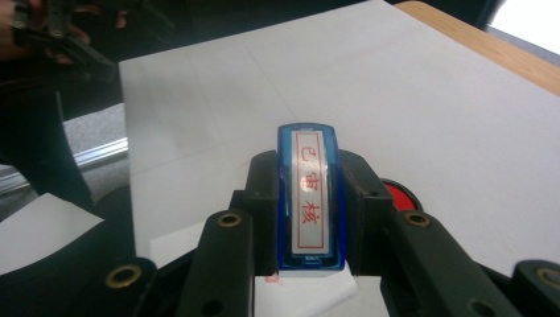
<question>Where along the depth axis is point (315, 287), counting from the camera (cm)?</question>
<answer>22.3 cm from the camera.</answer>
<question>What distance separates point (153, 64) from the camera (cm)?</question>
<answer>Looks like 45.4 cm.</answer>
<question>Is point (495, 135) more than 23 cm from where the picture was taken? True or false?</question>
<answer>true</answer>
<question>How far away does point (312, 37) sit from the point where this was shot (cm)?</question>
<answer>I'd estimate 47.7 cm.</answer>
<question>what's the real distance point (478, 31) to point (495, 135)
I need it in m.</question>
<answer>Approximately 0.274 m.</answer>
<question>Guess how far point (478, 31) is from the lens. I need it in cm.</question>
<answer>It's 48.4 cm away.</answer>
